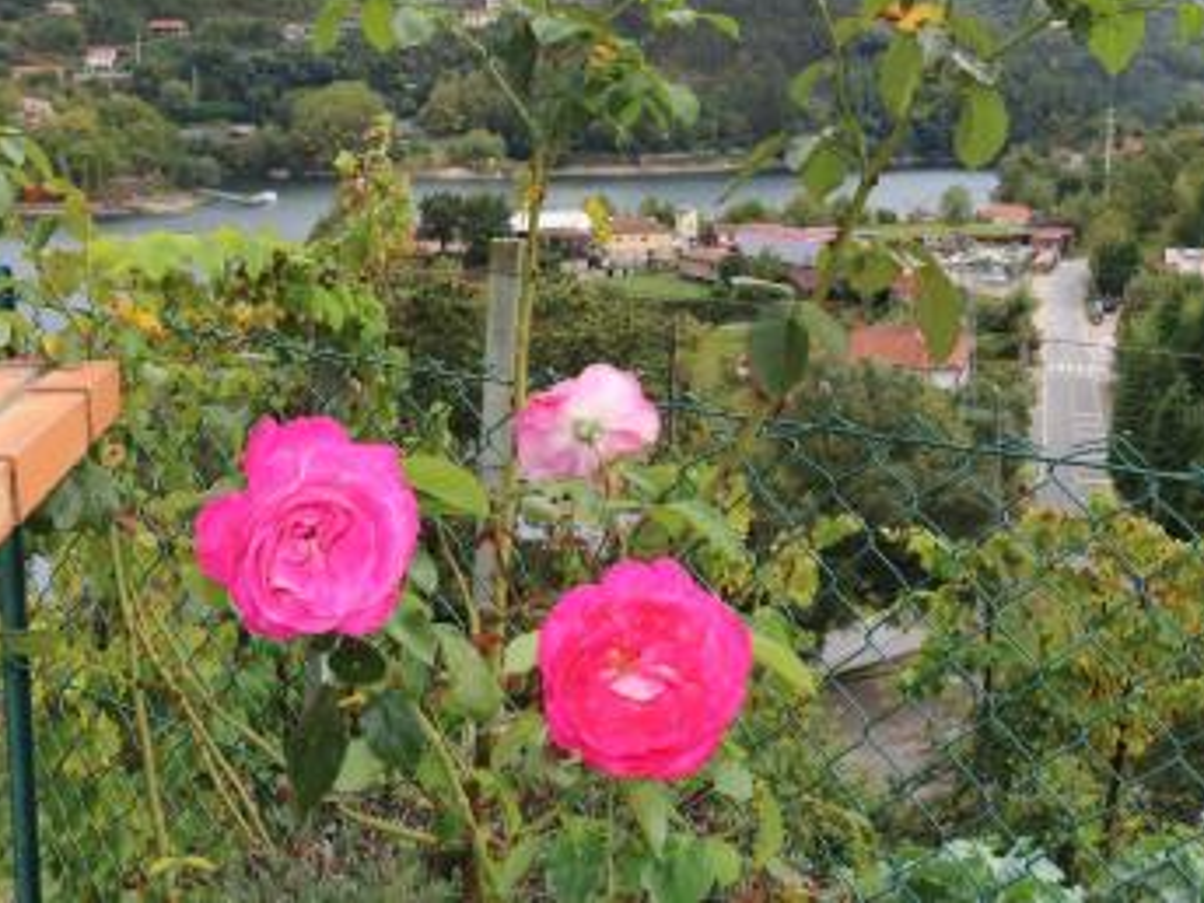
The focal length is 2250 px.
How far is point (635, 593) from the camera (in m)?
2.547
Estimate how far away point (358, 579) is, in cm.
252.2
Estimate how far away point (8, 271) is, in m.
3.489
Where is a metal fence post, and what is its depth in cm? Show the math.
Location: (19, 726)
Endpoints: (12, 533), (29, 901)
Apparent size = √((29 − 12)² + (901 − 533)²) = 368 px
Physical size ≈ 55.0 cm
Distance from the camera = focal length × physical size ÷ apparent size = 2250 × 55.0 ÷ 368 = 336.3 cm
